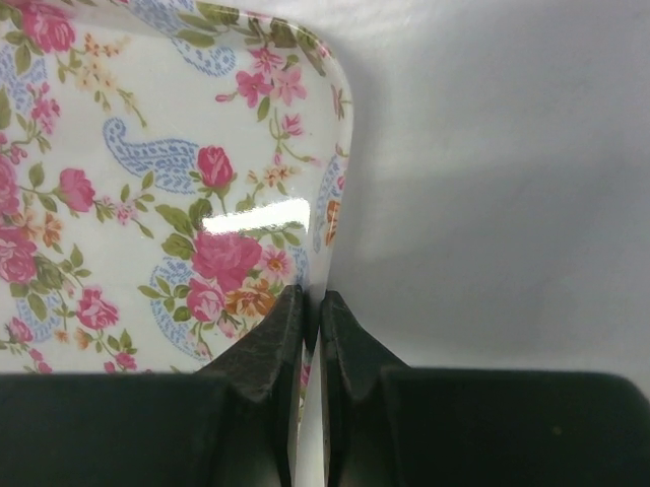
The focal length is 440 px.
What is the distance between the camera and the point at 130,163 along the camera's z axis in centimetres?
14.6

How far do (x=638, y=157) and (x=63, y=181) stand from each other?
18.0 centimetres

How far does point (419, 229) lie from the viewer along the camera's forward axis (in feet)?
0.450

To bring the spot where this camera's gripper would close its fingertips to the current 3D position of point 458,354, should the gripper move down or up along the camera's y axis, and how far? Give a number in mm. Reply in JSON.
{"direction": "down", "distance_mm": 20}

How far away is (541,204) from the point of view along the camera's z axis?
0.416 ft

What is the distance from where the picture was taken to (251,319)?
0.160 metres

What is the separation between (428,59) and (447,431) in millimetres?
109

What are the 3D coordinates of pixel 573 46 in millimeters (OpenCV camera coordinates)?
(62, -50, 110)

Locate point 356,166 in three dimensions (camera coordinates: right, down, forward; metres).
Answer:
(0.010, -0.023, 0.133)

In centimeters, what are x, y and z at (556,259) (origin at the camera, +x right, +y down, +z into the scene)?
(6.9, 0.5, 13.2)

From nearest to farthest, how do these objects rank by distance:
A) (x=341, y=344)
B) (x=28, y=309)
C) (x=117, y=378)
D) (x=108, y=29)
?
1. (x=117, y=378)
2. (x=341, y=344)
3. (x=108, y=29)
4. (x=28, y=309)

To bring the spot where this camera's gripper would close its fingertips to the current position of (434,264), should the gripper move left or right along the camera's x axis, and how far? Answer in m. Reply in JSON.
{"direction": "right", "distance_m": 0.039}

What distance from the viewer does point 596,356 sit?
0.142m

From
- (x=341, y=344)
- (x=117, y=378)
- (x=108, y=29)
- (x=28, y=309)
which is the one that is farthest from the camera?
(x=28, y=309)

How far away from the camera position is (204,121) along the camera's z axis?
13.5cm

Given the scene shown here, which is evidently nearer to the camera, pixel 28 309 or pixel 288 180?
pixel 288 180

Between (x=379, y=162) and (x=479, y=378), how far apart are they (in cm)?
10.4

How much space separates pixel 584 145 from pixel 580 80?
1.7 cm

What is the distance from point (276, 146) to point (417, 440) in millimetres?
112

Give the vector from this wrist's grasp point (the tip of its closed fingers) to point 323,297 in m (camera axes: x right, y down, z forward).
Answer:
(0.004, 0.000, 0.001)

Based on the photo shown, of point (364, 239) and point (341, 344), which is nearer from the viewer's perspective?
point (341, 344)

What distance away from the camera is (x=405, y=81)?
0.121m

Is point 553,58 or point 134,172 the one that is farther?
point 134,172

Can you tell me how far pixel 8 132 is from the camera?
0.151 metres

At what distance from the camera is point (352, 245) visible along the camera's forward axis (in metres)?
0.144

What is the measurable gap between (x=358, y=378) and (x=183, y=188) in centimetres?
9.8

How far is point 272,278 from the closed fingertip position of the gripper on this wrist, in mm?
15
